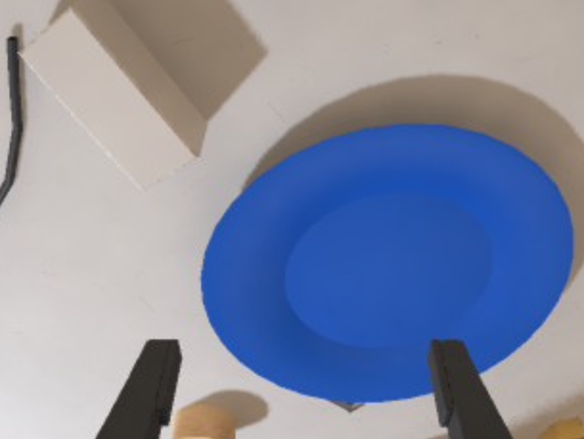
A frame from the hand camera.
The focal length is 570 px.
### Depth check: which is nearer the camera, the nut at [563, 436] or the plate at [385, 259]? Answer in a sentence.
Of the nut at [563, 436] and the plate at [385, 259], the one in front from the camera's view is the plate.

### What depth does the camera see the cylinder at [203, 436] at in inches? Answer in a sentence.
Relative to the camera, the cylinder at [203, 436] sits at a depth of 14.1 inches.

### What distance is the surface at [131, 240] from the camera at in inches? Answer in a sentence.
From the lens, the surface at [131, 240] is about 11.4 inches away.

